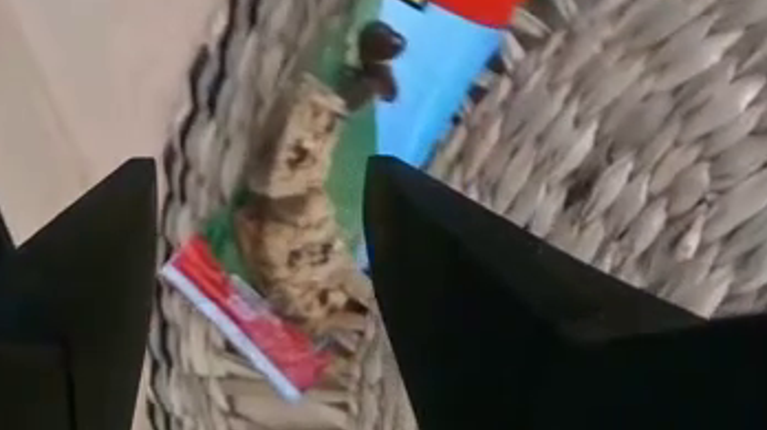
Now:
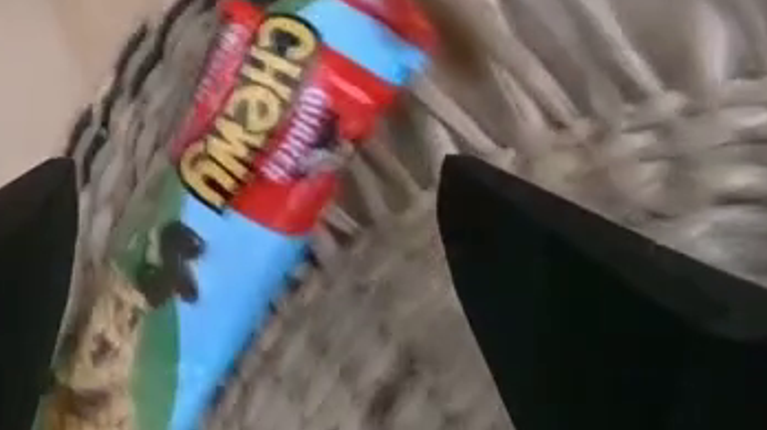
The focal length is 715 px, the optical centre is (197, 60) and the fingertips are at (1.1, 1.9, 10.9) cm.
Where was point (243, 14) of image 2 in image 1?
out of view
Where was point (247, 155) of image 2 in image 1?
out of view
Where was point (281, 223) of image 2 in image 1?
[482, 15]
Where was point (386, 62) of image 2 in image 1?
out of view
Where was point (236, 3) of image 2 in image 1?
out of view
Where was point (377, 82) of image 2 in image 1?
out of view
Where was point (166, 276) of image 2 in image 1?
[365, 77]
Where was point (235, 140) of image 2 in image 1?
out of view
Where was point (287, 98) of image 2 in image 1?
out of view
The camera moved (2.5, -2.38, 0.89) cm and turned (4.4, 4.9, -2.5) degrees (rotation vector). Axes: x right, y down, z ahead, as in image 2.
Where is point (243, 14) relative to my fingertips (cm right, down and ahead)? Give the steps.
Match in image 1: out of view, so can't triangulate
Estimated depth ~ 13.0 cm
Right of the camera = (x - centre x) * depth / focal length = (243 - 197) * 13.0 / 715 = 0.8 cm
Down from the camera = (y - centre y) * depth / focal length = (14 - 60) * 13.0 / 715 = -0.8 cm
Offset = (right, down, depth) - fingertips = (0.8, -0.8, 13.0) - (1.1, 1.9, 10.9) = (-0.3, -2.7, 2.1) cm
Between the fingers? no
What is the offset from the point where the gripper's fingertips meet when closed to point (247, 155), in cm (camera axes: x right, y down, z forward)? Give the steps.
Match in image 1: out of view, so can't triangulate
Estimated depth ~ 12.4 cm
Right of the camera = (x - centre x) * depth / focal length = (247 - 197) * 12.4 / 715 = 0.9 cm
Down from the camera = (y - centre y) * depth / focal length = (155 - 60) * 12.4 / 715 = 1.6 cm
Offset = (right, down, depth) - fingertips = (0.9, 1.6, 12.4) - (1.1, 1.9, 10.9) = (-0.2, -0.3, 1.5) cm
Between the fingers? maybe
